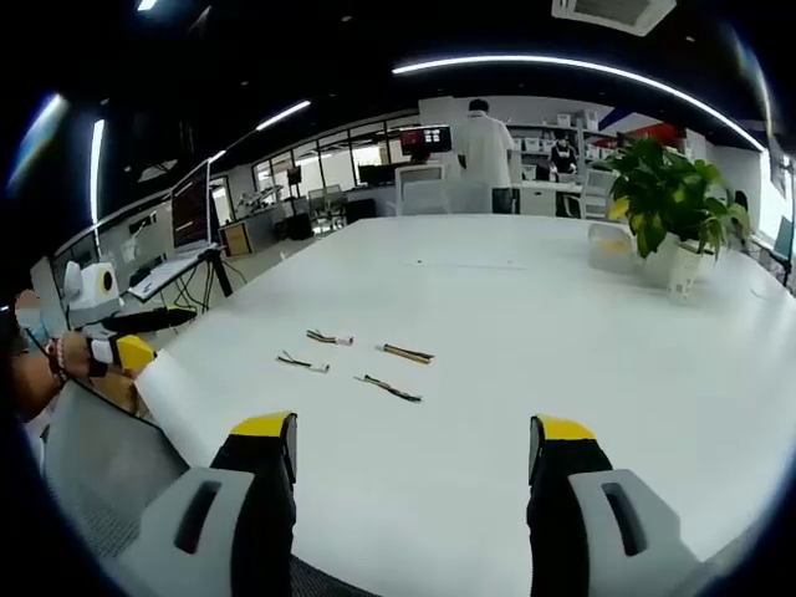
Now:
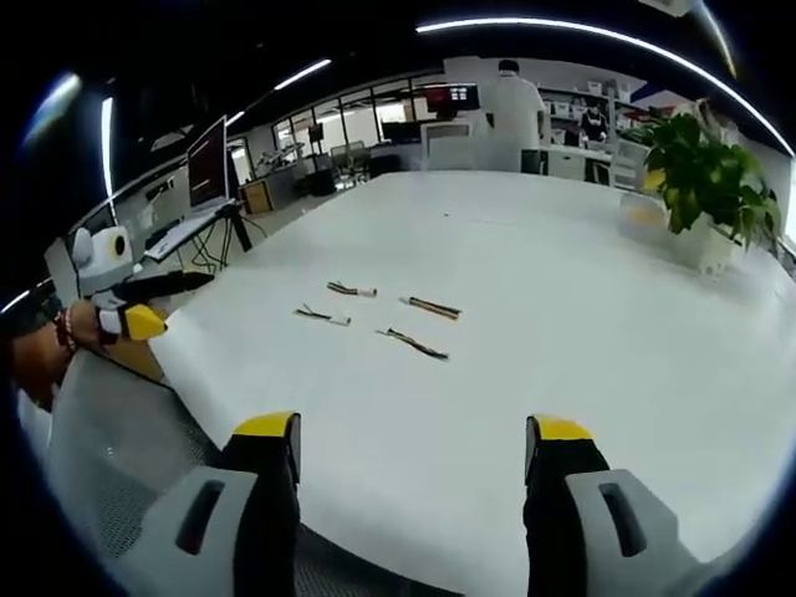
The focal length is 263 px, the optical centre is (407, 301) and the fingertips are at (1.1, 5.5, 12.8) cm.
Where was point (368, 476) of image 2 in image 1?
[356, 512]
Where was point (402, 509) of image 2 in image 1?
[390, 540]
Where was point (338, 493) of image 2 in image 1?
[330, 530]
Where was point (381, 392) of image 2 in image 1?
[360, 434]
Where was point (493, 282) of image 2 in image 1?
[463, 325]
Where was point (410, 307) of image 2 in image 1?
[385, 353]
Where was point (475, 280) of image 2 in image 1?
[447, 324]
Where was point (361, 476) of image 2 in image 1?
[349, 513]
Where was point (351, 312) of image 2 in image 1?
[329, 360]
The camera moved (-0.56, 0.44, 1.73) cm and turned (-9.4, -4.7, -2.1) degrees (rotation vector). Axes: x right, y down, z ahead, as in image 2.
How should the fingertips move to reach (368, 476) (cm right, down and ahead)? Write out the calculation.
In image 1: (356, 512)
Lens distortion: too large to triangulate
Estimated depth ≈ 17.0 cm
Right of the camera ≈ -3.0 cm
Down from the camera ≈ 13.7 cm
From the fingertips = (right, down, depth) - fingertips = (-3.0, 13.7, 17.0) - (1.1, 5.5, 12.8) = (-4.1, 8.2, 4.2) cm
Between the fingers? no
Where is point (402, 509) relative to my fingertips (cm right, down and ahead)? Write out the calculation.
In image 1: (390, 540)
Lens distortion: too large to triangulate
Estimated depth ≈ 14.6 cm
Right of the camera ≈ -0.4 cm
Down from the camera ≈ 15.0 cm
From the fingertips = (right, down, depth) - fingertips = (-0.4, 15.0, 14.6) - (1.1, 5.5, 12.8) = (-1.5, 9.5, 1.8) cm
Between the fingers? no
